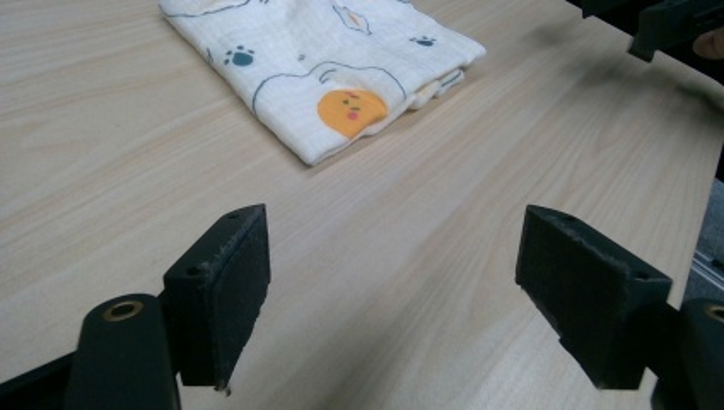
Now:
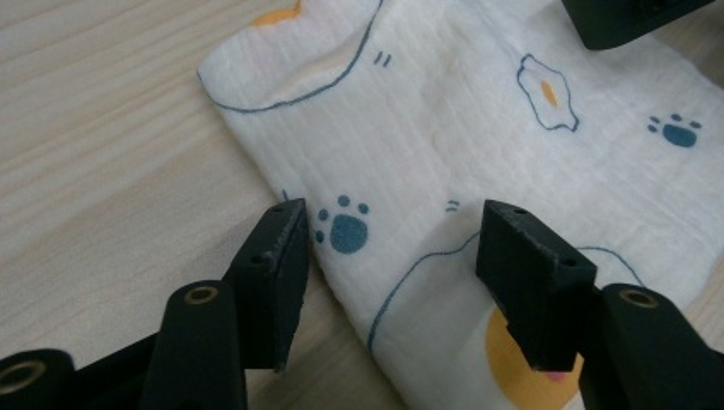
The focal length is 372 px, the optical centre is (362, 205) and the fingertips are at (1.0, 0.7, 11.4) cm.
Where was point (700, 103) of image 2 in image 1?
[437, 33]
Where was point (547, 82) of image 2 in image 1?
[352, 15]
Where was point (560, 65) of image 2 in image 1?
[362, 12]
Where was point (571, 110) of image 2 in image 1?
[366, 27]
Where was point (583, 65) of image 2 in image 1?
[371, 12]
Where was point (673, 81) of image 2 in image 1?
[424, 24]
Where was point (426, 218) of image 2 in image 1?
[286, 60]
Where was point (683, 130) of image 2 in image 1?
[427, 41]
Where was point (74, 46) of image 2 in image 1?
out of view
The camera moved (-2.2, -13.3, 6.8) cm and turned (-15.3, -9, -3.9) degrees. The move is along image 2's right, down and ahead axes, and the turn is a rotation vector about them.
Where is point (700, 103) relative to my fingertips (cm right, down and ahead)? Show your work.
Match in image 1: (437, 33)
Lens distortion: small
Corrected for the turn = (437, 33) rotated by (15.3, 9, 3.9) degrees = (540, -114)
Shift in y = -114 - 103 = -217 px
Pixels from centre = -114 - 205 = -319 px
Depth = (focal length * move down - pixels from centre * move ahead) / shift = (372 * (-13.3) - (-319) * 6.8) / (-217) = (-4947.6 - (-2169.2)) / (-217) = -2778.4 / (-217) = 12.8 cm
Right of the camera ≈ 11.8 cm
Down from the camera ≈ -3.5 cm
From the fingertips = (right, down, depth) - fingertips = (11.8, -3.5, 12.8) - (1.0, 0.7, 11.4) = (10.8, -4.2, 1.4) cm
Would the fingertips close on that exact spot? no
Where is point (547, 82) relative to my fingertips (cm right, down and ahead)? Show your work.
Match in image 1: (352, 15)
Lens distortion: small
Corrected for the turn = (352, 15) rotated by (15.3, 9, 3.9) degrees = (435, -136)
Shift in y = -136 - 82 = -218 px
Pixels from centre = -136 - 205 = -341 px
Depth = (focal length * move down - pixels from centre * move ahead) / shift = (372 * (-13.3) - (-341) * 6.8) / (-218) = (-4947.6 - (-2318.8)) / (-218) = -2628.8 / (-218) = 12.1 cm
Right of the camera = (x - centre x) * depth / focal length = (547 - 362) * 12.1 / 372 = 6.0 cm
Down from the camera = (y - centre y) * depth / focal length = (82 - 205) * 12.1 / 372 = -4.0 cm
From the fingertips = (right, down, depth) - fingertips = (6.0, -4.0, 12.1) - (1.0, 0.7, 11.4) = (5.0, -4.7, 0.7) cm
Would the fingertips close on that exact spot? no
